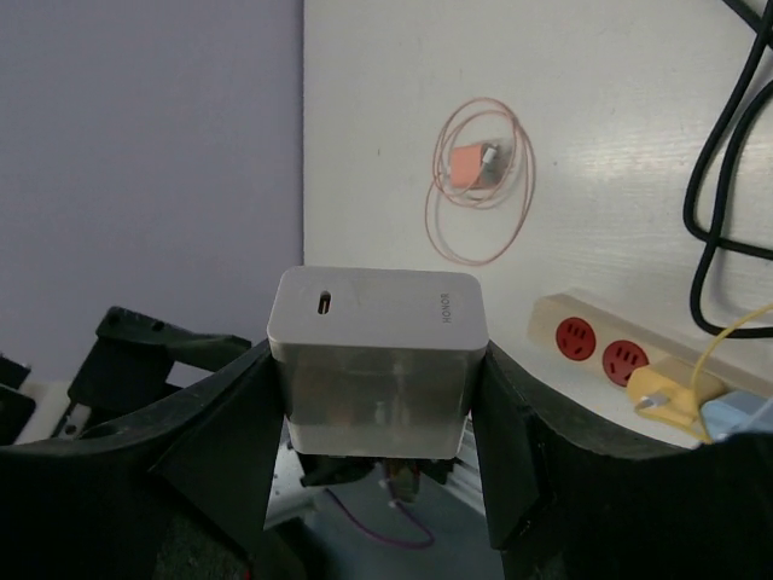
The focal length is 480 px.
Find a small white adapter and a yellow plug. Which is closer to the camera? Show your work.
Small white adapter: pixel (379, 349), depth ≈ 11.4 cm
Yellow plug: pixel (658, 389), depth ≈ 30.4 cm
Depths: 11.4 < 30.4
Closer: small white adapter
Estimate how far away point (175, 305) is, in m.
0.728
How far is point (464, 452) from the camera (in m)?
0.558
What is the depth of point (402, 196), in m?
0.613
